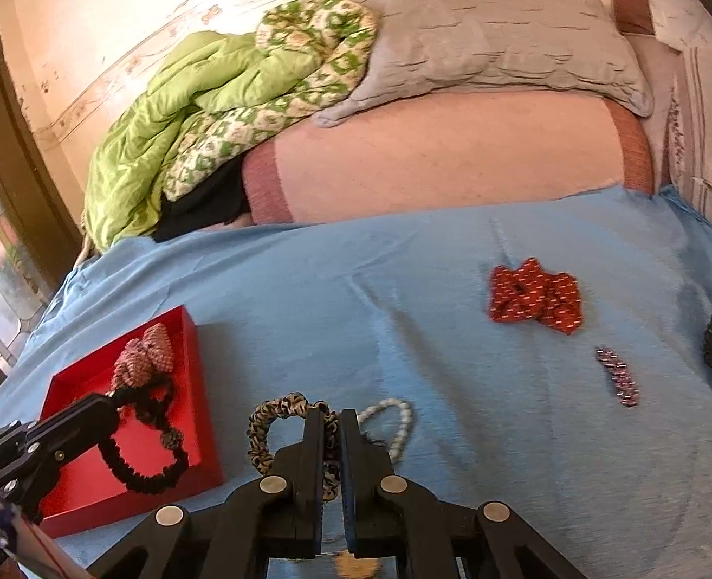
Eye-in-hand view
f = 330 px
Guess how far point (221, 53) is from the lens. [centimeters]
52.6 centimeters

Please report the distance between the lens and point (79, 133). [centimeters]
78.8 centimeters

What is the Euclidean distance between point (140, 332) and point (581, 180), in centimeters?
71.4 centimeters

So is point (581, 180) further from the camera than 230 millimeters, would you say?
yes

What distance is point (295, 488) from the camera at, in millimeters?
73 millimeters

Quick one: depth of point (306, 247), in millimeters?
488 millimeters

